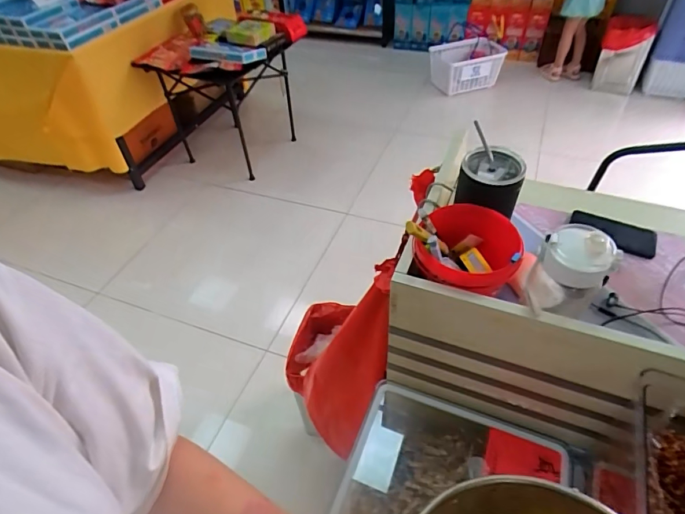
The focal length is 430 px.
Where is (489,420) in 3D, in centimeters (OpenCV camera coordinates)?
(22.7, 25.2, 67.1)

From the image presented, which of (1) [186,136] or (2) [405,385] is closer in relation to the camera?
(2) [405,385]

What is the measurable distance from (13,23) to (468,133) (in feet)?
5.75

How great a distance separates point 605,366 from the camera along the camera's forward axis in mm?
503

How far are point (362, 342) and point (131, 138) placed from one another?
1.71m

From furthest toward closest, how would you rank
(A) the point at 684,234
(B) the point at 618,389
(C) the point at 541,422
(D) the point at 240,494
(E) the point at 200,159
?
(E) the point at 200,159, (A) the point at 684,234, (C) the point at 541,422, (B) the point at 618,389, (D) the point at 240,494

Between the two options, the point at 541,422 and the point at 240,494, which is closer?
the point at 240,494

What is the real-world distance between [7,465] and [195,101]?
220.4 cm

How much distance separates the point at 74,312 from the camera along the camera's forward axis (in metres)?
0.30

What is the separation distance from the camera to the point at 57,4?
5.450 feet

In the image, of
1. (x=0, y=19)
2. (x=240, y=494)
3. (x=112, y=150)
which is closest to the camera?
(x=240, y=494)

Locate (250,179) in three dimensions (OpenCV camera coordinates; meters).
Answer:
(-0.470, -0.393, 2.209)

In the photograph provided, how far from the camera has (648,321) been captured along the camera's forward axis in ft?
1.99

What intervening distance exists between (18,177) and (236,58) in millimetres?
1386

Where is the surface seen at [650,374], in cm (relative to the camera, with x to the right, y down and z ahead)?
(33.9, 12.9, 48.0)

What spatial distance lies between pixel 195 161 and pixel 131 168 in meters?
0.34

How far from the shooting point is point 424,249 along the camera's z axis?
0.56 meters

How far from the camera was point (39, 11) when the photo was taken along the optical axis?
1.64m

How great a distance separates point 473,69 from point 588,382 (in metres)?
2.45

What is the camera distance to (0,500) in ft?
0.65

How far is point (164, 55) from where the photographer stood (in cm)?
186.0

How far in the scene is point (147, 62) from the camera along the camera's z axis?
182.4 centimetres

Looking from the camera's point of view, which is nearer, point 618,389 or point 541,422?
point 618,389
